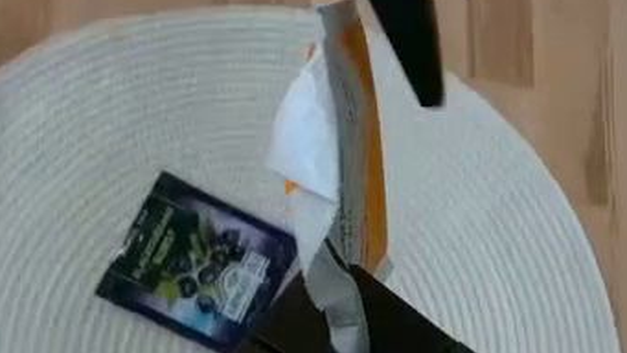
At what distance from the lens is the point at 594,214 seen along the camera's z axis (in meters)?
0.330

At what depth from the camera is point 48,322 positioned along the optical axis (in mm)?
260

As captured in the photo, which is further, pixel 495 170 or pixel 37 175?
pixel 495 170

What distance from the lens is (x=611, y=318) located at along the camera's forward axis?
0.315 metres

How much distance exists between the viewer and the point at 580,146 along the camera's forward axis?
1.115 ft

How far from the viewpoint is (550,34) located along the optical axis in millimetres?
356

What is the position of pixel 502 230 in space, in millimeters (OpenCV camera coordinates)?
(99, 29, 316)

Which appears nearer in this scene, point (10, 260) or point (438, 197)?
point (10, 260)

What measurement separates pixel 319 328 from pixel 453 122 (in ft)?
0.869

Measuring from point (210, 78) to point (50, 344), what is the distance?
0.149 meters

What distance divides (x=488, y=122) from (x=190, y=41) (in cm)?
16.6

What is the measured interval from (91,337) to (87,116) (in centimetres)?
10.6

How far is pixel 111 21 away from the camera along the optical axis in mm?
304

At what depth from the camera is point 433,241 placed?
30.7cm

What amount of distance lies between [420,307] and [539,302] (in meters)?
0.065

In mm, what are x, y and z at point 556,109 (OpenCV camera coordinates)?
(137, -38, 343)

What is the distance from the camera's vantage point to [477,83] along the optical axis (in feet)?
1.108

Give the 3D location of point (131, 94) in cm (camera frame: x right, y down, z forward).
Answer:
(-9.1, -4.1, 29.5)

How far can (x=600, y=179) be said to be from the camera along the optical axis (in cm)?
33.7

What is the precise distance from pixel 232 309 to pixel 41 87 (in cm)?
14.3
